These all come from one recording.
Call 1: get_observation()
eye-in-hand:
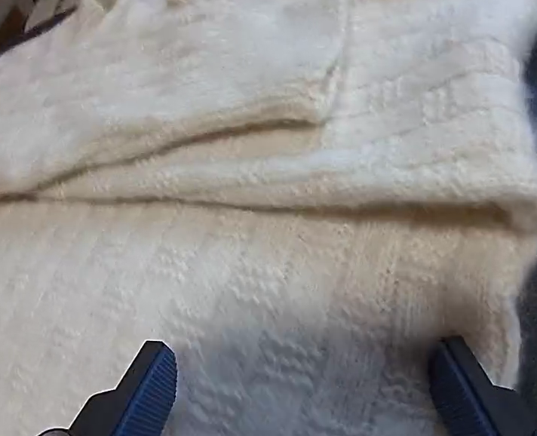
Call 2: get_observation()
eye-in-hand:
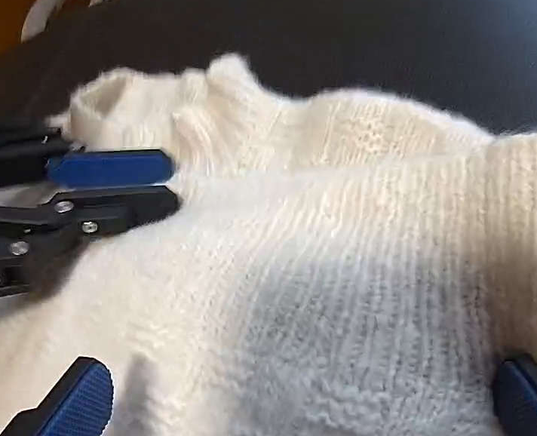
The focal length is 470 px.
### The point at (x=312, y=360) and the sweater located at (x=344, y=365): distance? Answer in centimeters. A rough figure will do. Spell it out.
One centimetre

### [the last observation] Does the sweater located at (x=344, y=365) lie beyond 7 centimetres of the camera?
Yes

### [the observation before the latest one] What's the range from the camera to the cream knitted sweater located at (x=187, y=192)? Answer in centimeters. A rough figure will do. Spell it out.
Seventeen centimetres

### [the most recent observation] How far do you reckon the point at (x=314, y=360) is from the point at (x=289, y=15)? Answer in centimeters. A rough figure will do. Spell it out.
Twenty-three centimetres

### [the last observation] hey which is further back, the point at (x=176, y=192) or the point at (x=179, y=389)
The point at (x=176, y=192)

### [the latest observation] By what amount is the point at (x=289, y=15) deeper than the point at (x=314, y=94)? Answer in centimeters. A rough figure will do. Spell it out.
Five centimetres

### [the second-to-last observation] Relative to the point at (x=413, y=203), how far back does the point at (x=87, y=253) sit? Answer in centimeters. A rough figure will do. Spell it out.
Six centimetres

